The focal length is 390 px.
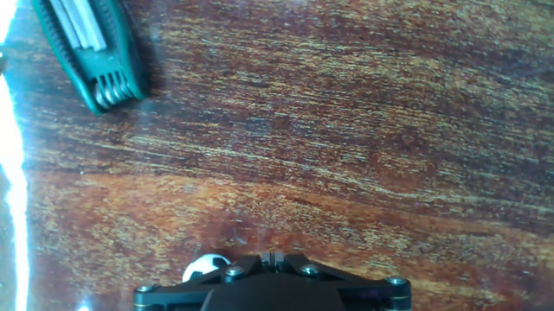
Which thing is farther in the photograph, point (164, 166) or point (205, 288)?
point (164, 166)

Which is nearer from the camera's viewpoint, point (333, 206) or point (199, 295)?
point (199, 295)

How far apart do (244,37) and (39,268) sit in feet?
0.70

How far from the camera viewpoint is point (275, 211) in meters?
0.27

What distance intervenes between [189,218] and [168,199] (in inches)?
0.77

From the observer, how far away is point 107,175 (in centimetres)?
26.8

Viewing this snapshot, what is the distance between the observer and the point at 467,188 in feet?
0.89

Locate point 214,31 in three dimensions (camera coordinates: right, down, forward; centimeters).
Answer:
(-4.3, -7.9, 25.8)

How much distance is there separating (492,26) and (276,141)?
162mm

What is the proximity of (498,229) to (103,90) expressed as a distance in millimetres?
281

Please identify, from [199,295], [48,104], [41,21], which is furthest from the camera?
[48,104]

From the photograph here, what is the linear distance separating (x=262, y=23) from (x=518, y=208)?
218mm

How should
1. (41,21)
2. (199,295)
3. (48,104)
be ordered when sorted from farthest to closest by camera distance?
1. (48,104)
2. (41,21)
3. (199,295)

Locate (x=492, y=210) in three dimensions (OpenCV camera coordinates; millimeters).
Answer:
(149, 41, 274)

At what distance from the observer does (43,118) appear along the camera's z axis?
0.26 meters

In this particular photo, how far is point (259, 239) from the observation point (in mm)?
275

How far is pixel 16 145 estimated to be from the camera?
0.868ft

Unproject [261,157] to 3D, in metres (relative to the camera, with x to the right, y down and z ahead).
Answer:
(-0.012, 0.004, 0.268)

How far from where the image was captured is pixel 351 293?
4.55 inches

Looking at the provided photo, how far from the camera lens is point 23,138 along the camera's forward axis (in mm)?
264

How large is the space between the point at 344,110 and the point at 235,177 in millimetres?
88

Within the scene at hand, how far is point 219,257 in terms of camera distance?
0.867 ft
